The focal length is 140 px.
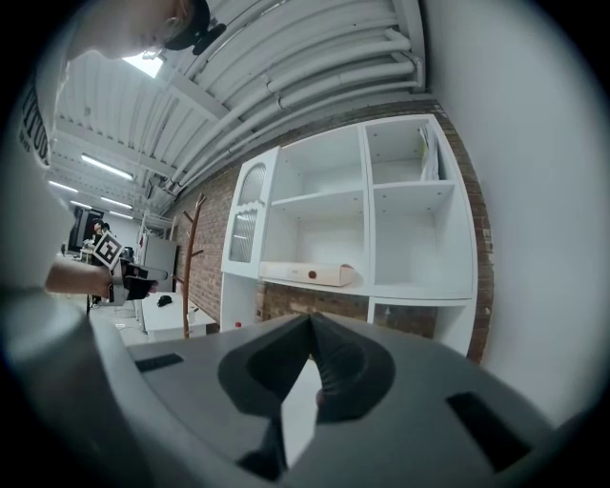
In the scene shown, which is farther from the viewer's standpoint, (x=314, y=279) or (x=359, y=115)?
(x=359, y=115)

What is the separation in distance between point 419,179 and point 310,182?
23.10 inches

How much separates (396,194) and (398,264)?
11.55 inches

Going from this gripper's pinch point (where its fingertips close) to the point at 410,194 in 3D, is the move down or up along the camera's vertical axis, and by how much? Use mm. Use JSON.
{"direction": "up", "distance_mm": 214}

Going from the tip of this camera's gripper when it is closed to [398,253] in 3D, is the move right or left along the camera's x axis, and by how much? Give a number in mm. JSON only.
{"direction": "right", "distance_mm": 389}

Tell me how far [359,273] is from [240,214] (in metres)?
0.640

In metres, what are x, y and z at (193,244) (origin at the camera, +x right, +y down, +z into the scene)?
(-1.561, 0.015, 1.659)

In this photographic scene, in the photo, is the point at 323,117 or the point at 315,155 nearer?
the point at 315,155

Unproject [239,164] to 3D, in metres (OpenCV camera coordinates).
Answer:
(-0.801, -0.917, 1.457)

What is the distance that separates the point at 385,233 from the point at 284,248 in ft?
1.542

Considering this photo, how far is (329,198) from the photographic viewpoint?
0.511 metres

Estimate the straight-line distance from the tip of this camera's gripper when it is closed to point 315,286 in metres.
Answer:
0.341

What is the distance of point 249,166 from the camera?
74.2 cm

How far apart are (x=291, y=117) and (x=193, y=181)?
2.310 metres

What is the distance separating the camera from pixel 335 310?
2.302 ft

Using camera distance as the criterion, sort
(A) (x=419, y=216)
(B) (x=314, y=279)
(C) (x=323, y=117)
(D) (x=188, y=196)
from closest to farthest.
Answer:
(B) (x=314, y=279) → (A) (x=419, y=216) → (C) (x=323, y=117) → (D) (x=188, y=196)

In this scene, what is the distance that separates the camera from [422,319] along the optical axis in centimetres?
50.3

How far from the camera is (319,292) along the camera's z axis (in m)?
0.759

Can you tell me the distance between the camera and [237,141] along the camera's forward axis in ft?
4.283

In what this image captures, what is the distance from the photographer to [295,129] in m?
1.130

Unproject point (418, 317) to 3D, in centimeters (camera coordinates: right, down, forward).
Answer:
(49.6, 33.6, 51.4)

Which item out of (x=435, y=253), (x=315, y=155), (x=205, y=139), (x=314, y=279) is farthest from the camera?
(x=205, y=139)

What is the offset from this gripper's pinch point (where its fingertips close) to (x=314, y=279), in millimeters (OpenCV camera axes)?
(23, 58, 326)

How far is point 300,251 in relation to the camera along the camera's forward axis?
0.770 meters

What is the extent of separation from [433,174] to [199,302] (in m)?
2.146

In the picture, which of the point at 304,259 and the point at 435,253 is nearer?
the point at 435,253

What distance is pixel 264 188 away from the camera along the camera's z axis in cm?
62.3
